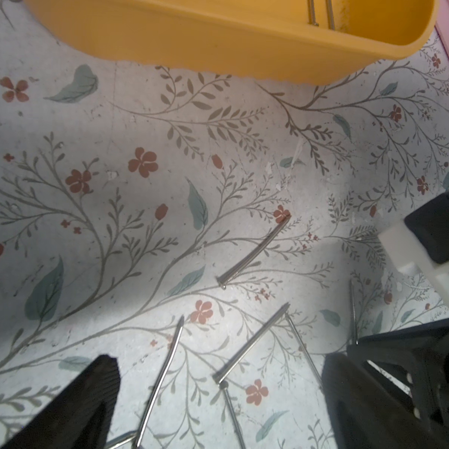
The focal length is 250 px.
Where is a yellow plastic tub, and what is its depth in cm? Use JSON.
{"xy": [241, 38], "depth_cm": 12.3}
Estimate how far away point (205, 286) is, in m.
0.165
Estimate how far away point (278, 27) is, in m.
0.113
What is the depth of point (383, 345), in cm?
17.3
